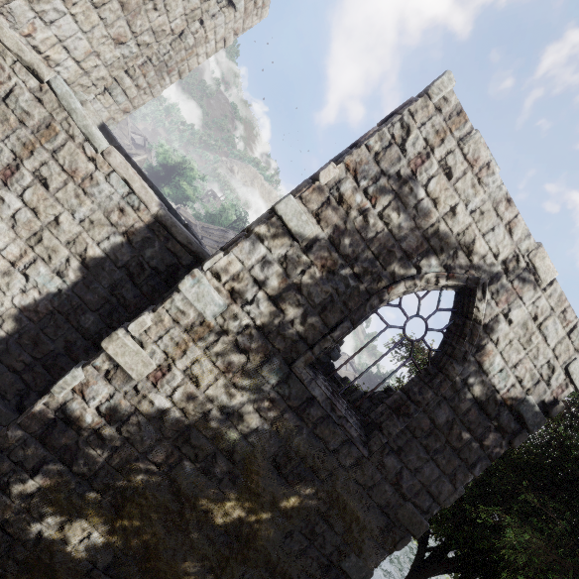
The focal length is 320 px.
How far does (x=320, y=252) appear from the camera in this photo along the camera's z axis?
15.6 ft

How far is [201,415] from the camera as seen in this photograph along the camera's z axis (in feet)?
15.3

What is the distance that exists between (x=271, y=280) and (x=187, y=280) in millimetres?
1175

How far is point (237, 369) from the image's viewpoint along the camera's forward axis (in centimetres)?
470

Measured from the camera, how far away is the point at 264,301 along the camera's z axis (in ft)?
15.3

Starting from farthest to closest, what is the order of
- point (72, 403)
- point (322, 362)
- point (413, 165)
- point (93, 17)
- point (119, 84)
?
point (322, 362) > point (119, 84) > point (93, 17) > point (413, 165) > point (72, 403)

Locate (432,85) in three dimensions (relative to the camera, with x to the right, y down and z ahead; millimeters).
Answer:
(2093, -2985, 4765)

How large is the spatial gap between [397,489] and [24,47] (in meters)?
9.29

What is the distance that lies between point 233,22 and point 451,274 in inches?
360

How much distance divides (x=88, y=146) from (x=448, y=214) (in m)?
5.88

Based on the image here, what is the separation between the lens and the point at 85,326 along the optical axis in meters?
5.38

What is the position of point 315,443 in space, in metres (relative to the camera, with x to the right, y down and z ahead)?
(0.42, 2.50, 5.11)

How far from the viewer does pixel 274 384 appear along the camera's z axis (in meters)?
4.84

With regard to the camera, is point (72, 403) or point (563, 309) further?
point (563, 309)

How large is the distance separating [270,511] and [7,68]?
800 cm

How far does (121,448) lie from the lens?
4476 millimetres

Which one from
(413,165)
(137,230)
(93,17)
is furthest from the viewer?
(93,17)

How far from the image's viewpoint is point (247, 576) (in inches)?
202

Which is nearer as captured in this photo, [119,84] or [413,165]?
[413,165]

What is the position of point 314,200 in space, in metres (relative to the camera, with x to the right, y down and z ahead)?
(0.36, -1.29, 4.64)

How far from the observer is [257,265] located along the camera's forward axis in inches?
180

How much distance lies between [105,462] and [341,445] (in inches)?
141

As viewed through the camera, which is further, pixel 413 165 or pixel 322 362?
pixel 322 362
